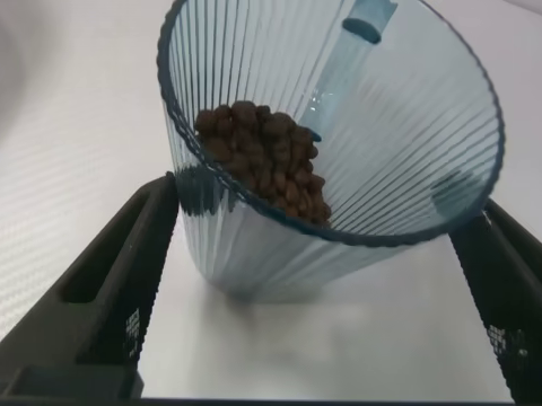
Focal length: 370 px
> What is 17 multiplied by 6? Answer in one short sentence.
17 multiplied by 6 is 102.
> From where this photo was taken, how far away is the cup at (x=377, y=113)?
13.1 cm.
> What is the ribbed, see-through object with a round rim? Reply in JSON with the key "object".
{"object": "cup"}
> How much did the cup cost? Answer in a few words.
Can't tell from the photo.
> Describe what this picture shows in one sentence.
A clear bluish ribbed cup with small brown pieces inside sits tilted toward the camera over a white surface, between two black gripper fingers.
